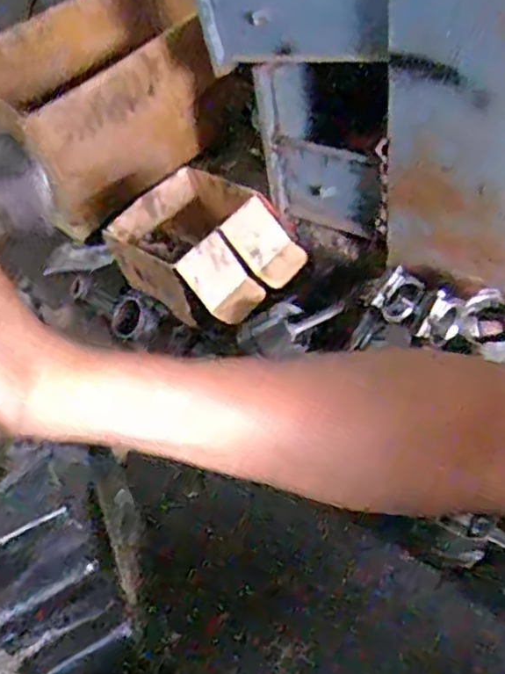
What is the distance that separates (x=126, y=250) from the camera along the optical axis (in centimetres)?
114.4

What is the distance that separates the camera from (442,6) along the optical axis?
0.97 m

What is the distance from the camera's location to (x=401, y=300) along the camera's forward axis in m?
0.95

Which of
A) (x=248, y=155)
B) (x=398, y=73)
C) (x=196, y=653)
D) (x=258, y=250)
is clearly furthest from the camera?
(x=248, y=155)

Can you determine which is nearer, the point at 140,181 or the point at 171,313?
the point at 171,313

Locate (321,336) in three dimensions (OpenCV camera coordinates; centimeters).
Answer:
(10.8, -0.1, 99.8)

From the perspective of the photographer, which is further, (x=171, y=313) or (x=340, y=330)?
(x=171, y=313)

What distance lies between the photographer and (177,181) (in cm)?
122.0

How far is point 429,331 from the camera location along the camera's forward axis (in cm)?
86.7

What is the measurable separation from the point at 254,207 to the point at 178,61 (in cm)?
48.9

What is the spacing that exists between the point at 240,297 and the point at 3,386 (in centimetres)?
79.5

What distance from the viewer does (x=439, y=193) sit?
0.92 m

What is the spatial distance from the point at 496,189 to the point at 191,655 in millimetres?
705

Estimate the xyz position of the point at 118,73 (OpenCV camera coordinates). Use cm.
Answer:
(-26.3, -51.7, 128.8)

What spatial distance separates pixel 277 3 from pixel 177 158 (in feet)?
1.90

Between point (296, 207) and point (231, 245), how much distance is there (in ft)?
0.66

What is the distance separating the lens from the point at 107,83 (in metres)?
1.26

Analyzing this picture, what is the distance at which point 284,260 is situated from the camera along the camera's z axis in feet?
3.64

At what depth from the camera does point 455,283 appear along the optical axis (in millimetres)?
1003

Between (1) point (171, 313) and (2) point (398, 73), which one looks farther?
(1) point (171, 313)

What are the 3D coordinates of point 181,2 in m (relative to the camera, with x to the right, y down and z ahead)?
(-0.184, -0.871, 1.710)

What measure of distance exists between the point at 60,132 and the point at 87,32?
12.32 inches

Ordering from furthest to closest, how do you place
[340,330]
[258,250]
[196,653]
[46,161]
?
[46,161] > [258,250] > [340,330] > [196,653]
